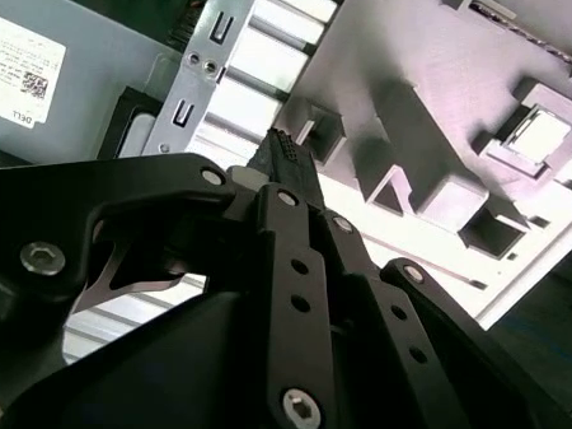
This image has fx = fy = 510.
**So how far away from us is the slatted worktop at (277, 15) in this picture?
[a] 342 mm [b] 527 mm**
[a]

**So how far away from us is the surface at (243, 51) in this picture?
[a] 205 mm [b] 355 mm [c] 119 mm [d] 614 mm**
[b]

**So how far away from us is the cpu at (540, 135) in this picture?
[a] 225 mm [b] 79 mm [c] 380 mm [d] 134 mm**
[c]

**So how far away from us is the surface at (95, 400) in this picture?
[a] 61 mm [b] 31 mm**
[a]

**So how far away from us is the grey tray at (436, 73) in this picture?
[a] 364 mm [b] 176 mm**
[a]

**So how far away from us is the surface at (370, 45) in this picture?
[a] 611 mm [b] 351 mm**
[b]

